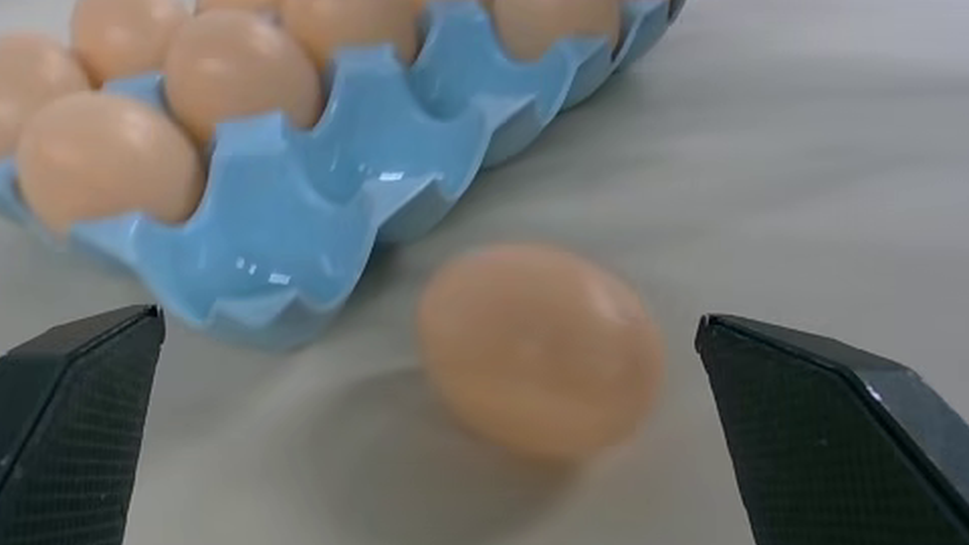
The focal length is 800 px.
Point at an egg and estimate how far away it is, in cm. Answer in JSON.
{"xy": [542, 350], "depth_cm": 14.6}
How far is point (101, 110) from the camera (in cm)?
19.3
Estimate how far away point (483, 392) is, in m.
0.15
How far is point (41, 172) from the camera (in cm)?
18.6
